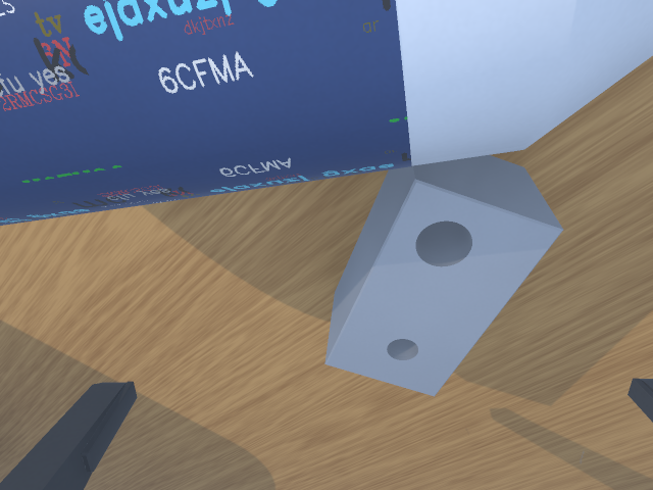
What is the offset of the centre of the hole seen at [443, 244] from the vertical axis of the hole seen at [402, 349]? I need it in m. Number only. 0.039
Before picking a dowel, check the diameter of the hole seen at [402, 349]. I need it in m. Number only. 0.009
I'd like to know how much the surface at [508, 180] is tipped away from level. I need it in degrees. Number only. 90
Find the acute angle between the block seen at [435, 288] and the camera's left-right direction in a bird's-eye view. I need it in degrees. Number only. 72
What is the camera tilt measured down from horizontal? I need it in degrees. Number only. 55
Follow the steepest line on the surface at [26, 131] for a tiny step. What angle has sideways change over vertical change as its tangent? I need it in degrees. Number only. 75
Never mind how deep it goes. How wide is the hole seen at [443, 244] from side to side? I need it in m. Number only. 0.014
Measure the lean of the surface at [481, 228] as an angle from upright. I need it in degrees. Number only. 90
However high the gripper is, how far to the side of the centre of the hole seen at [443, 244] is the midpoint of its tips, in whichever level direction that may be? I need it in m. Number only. 0.024
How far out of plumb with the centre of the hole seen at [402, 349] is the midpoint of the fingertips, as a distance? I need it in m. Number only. 0.021
